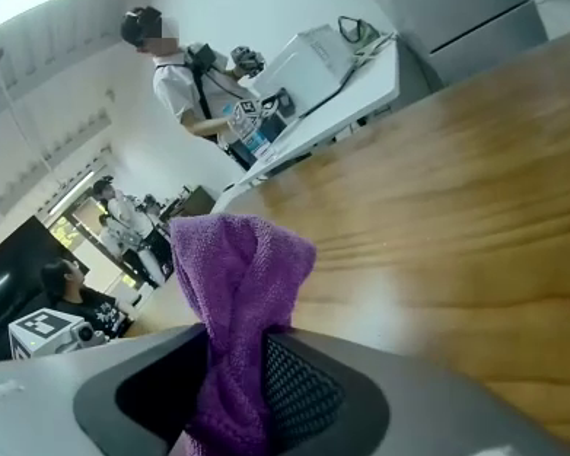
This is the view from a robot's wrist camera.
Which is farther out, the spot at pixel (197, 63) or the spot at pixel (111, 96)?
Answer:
the spot at pixel (111, 96)
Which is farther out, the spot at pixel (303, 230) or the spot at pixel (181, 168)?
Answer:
the spot at pixel (181, 168)
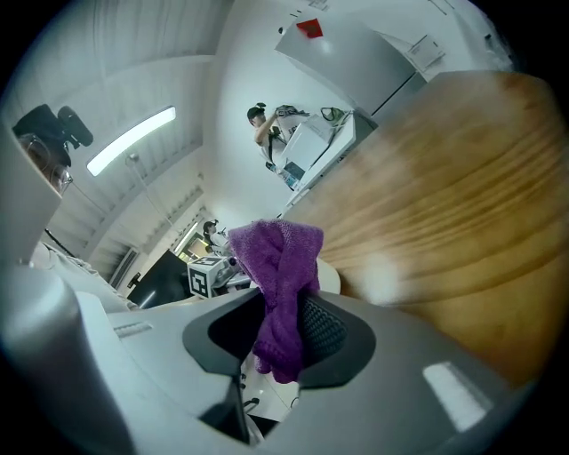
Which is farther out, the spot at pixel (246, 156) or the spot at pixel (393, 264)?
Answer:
the spot at pixel (246, 156)
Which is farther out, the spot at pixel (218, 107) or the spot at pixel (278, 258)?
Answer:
the spot at pixel (218, 107)
